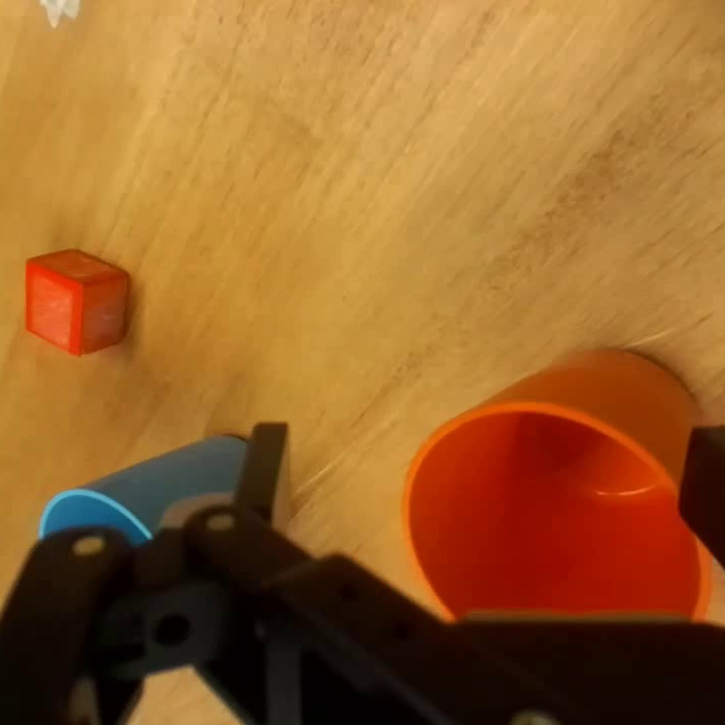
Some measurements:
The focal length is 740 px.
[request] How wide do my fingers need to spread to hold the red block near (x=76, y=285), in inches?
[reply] Around 1.7 in across.
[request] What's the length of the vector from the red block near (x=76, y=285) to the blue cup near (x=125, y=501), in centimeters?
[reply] About 10.8 cm.
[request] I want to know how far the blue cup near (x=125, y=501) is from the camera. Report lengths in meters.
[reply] Maybe 0.267 m.
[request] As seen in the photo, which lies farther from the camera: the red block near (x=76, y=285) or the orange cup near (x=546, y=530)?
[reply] The red block lies farther out.
